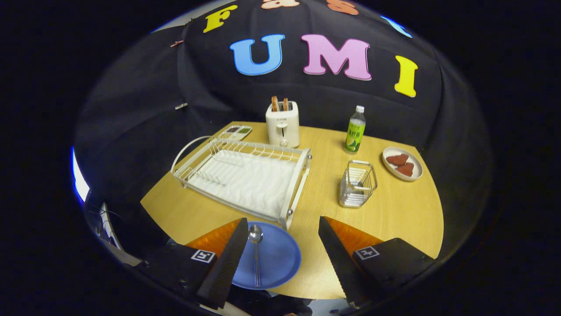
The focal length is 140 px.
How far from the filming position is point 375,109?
60.1 centimetres

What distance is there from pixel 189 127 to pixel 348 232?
44.81 inches

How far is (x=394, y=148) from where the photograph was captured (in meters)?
0.494

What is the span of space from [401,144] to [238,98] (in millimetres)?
978

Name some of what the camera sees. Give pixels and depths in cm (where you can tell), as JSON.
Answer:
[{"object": "green bottle", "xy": [355, 130], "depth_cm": 45.4}, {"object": "blue plate", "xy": [276, 258], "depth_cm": 23.6}, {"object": "wooden table", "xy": [395, 215], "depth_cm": 28.1}, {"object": "white toaster", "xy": [282, 124], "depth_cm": 48.4}, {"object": "white dish rack", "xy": [246, 176], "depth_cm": 44.8}, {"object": "wire basket", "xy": [356, 183]}]

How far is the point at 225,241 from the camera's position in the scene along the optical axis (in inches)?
3.63

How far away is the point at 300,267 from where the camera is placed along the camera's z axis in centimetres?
22.3

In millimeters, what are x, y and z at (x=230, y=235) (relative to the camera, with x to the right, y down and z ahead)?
(-46, 70, 102)

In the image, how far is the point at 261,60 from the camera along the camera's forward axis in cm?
55.8

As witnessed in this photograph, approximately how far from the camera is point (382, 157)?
466mm

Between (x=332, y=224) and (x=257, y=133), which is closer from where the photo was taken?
(x=332, y=224)

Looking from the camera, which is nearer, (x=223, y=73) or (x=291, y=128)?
(x=291, y=128)

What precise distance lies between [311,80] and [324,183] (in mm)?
573

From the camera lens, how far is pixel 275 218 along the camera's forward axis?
29.5cm

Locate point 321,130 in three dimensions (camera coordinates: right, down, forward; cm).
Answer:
(18.7, -19.8, 70.5)

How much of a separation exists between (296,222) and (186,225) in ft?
1.024

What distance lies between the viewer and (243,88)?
2.322ft

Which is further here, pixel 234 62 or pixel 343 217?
pixel 234 62
